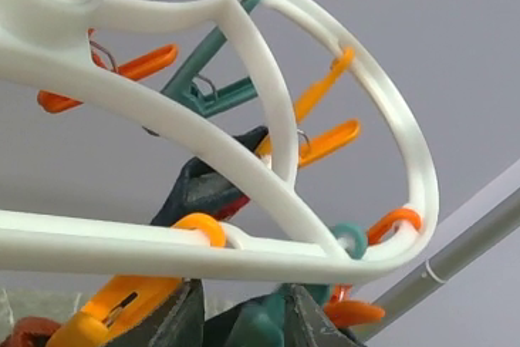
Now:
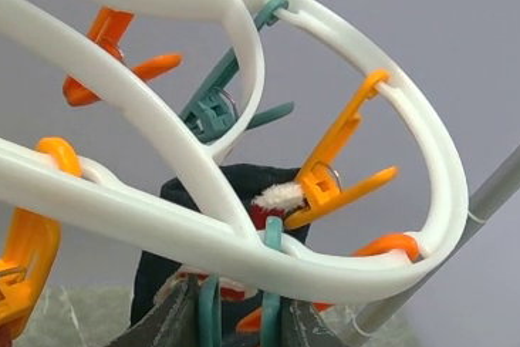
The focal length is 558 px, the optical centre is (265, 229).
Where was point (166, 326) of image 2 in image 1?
on the gripper
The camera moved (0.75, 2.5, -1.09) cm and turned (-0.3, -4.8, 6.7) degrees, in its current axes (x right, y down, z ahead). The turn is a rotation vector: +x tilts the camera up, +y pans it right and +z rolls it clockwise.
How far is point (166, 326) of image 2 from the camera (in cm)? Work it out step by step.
Same point in image 1: it moves with the camera, so can't triangulate
Depth ≈ 10.9 cm
